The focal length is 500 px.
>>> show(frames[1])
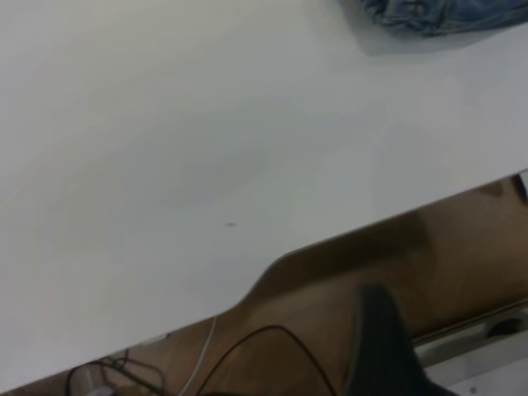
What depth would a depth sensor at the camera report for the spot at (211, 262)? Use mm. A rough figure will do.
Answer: 360 mm
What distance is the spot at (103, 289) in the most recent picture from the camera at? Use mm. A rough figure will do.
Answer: 361 mm
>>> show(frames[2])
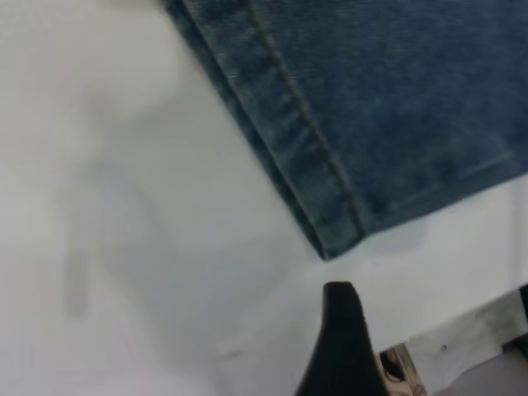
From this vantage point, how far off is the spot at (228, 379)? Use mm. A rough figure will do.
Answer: 168 mm
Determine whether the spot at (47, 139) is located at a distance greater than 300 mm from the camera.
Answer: No
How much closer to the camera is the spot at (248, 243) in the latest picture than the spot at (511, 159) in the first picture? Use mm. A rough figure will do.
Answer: 218 mm
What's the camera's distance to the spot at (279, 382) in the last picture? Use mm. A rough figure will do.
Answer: 170 mm
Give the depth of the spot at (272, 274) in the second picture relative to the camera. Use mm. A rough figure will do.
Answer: 158 mm
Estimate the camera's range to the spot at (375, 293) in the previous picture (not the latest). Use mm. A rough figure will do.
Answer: 118 mm
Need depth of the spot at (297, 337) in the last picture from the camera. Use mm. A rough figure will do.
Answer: 165 mm
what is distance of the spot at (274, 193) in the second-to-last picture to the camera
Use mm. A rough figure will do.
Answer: 369 mm
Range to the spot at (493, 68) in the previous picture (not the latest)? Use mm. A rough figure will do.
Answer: 385 mm
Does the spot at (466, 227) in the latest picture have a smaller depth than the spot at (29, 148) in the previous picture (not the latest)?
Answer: Yes
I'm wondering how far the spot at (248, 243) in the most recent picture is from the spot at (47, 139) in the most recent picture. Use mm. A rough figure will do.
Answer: 65 mm
